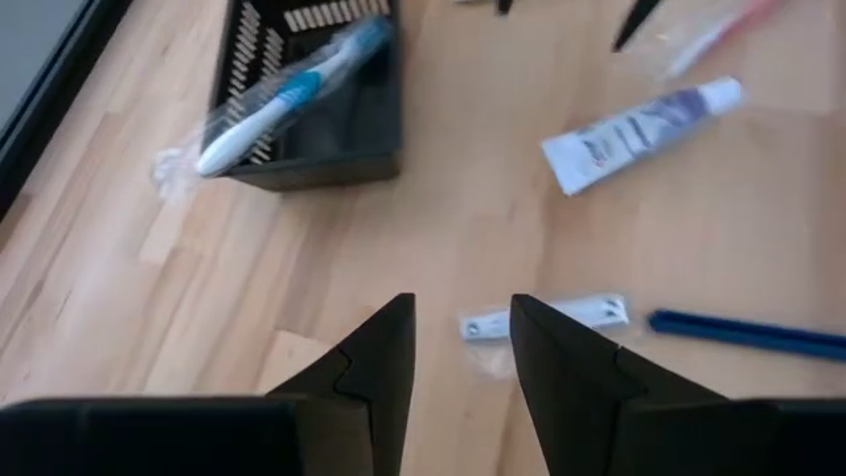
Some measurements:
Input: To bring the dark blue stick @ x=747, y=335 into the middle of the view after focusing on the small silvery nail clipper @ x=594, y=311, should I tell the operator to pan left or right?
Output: right
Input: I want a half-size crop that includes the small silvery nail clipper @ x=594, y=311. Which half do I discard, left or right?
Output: left
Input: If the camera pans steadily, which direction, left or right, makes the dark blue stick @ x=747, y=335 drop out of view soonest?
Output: left
